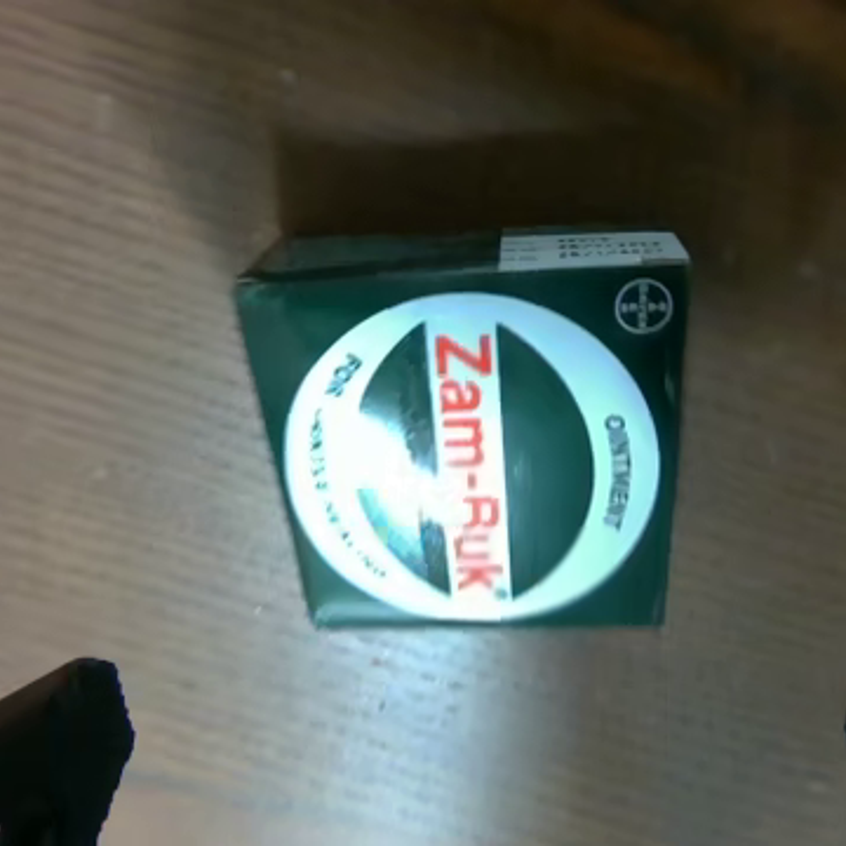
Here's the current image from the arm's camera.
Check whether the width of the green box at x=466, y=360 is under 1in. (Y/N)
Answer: N
